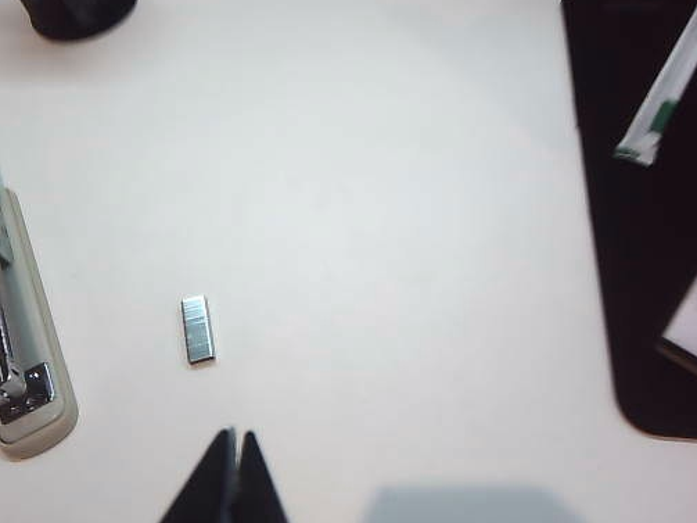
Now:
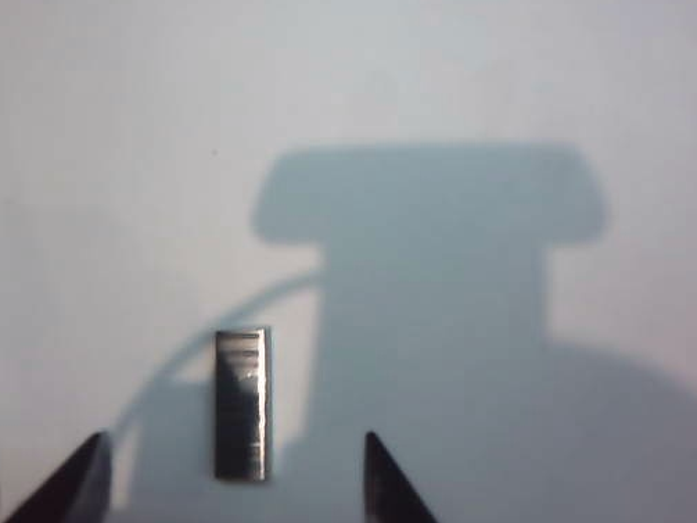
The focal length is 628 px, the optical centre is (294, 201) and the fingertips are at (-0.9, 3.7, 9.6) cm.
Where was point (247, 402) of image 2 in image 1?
[199, 326]
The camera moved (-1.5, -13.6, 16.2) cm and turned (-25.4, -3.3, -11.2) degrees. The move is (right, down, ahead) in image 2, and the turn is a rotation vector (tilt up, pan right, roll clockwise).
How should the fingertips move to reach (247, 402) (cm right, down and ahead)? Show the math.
In image 1: (199, 326)
Lens distortion: small
Corrected for the turn = (199, 326) rotated by (25.4, 3.3, 11.2) degrees = (240, 27)
Disparity in y = 27 - 402 = -375 px
Pixels from centre = 27 - 201 = -174 px
Depth = (focal length × move down - pixels from centre × move ahead) / disparity = (628 × (-13.6) - (-174) × 16.2) / (-375) = (-8540.8 - (-2818.8)) / (-375) = -5722 / (-375) = 15.3 cm
Right of the camera = (x - centre x) × depth / focal length = (247 - 294) × 15.3 / 628 = -1.1 cm
Down from the camera = (y - centre y) × depth / focal length = (402 - 201) × 15.3 / 628 = 4.9 cm
Offset = (right, down, depth) - fingertips = (-1.1, 4.9, 15.3) - (-0.9, 3.7, 9.6) = (-0.2, 1.2, 5.7) cm
Between the fingers? no
